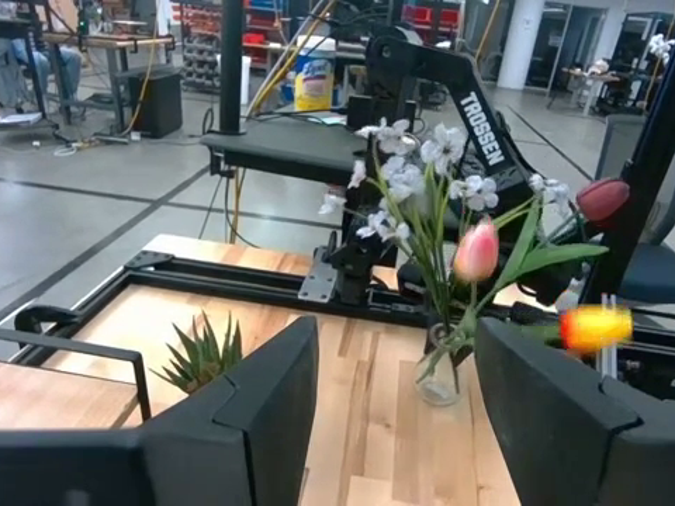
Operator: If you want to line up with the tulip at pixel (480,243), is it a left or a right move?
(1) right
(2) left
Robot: (1) right
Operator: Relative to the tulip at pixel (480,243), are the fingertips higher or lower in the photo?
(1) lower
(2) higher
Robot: (1) lower
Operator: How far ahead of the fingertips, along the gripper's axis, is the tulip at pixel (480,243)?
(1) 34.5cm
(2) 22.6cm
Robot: (1) 34.5cm
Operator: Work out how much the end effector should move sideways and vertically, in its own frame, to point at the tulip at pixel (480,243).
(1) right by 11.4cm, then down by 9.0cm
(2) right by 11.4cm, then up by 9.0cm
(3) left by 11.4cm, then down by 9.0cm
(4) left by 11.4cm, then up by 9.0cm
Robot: (1) right by 11.4cm, then down by 9.0cm
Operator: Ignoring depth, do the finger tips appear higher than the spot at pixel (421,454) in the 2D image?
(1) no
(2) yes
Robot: (2) yes
